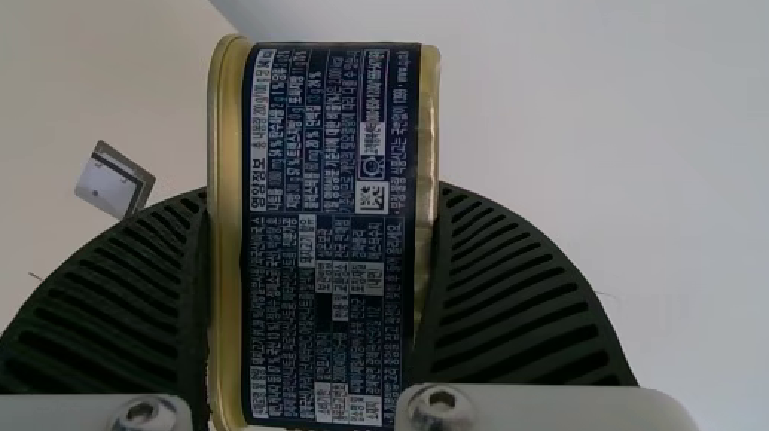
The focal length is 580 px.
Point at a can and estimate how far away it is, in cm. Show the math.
Location: (325, 128)
Edges: (319, 428), (324, 43)
Apparent size = sqrt((324 - 319)^2 + (428 - 43)^2) = 385 px
True size: about 7.9 cm
Distance from the camera = focal length * true size / apparent size = 580 * 7.9 / 385 = 11.9 cm
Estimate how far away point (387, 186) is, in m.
0.115
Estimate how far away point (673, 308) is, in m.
0.946
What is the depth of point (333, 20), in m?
0.630
